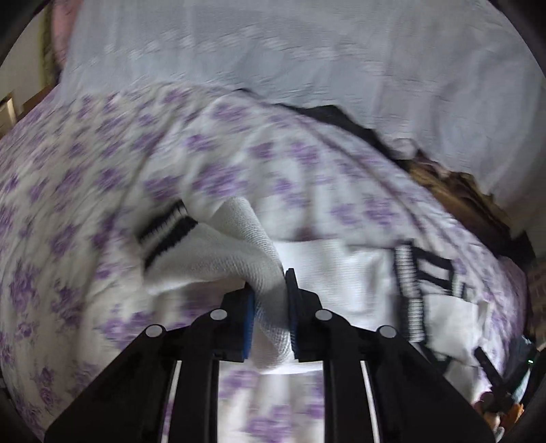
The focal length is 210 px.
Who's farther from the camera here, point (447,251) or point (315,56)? point (315,56)
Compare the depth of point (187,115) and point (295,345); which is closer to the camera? point (295,345)
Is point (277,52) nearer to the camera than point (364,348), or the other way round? point (364,348)
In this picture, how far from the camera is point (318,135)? 38.3 cm
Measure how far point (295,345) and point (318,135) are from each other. 39.4 cm
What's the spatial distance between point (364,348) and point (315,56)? 52.7 cm
